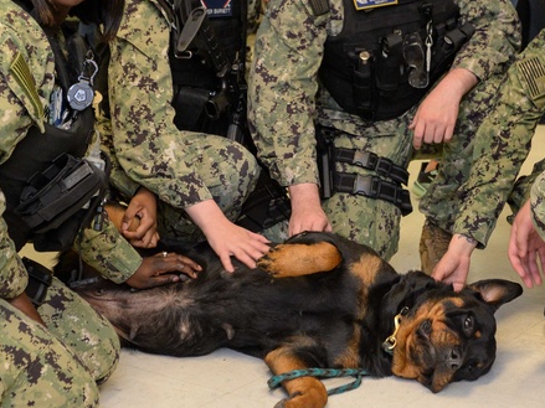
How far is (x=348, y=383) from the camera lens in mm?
2780

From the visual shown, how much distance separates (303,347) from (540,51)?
4.05 ft

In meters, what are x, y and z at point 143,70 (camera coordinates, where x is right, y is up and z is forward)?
(-0.39, 0.41, 3.16)

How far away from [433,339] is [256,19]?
1549mm

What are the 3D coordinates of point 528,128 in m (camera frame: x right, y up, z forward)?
(0.81, 0.24, 3.21)

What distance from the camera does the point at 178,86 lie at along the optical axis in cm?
341

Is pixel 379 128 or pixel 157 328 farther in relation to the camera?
pixel 379 128

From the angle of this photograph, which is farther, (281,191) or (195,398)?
(281,191)

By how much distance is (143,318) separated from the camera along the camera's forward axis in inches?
119

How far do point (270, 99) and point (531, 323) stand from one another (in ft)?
3.60

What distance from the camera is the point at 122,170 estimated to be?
11.1 feet

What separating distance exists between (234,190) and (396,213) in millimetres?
595

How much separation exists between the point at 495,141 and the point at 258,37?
2.78ft

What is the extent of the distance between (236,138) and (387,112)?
53 cm

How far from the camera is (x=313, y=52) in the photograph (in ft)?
11.1

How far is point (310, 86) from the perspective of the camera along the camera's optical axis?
3.39 metres

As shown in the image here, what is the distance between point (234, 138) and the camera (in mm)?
3567

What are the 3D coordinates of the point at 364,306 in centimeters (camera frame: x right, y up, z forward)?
(26, -29, 292)

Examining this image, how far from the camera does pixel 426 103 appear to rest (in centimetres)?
334

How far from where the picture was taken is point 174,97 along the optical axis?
341cm
